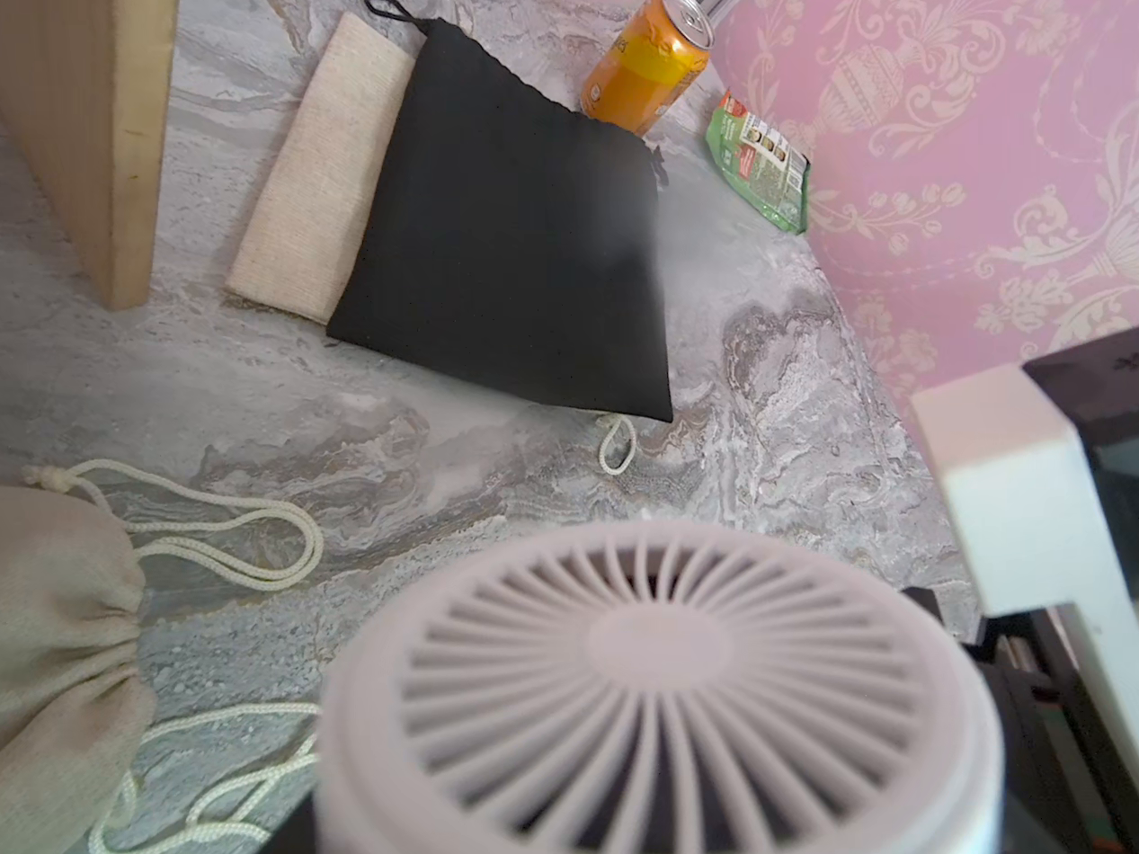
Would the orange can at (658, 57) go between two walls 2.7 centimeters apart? nope
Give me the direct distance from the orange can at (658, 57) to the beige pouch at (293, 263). 294 millimeters
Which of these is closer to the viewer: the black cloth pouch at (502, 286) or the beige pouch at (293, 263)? the beige pouch
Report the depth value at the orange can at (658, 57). 463 millimeters
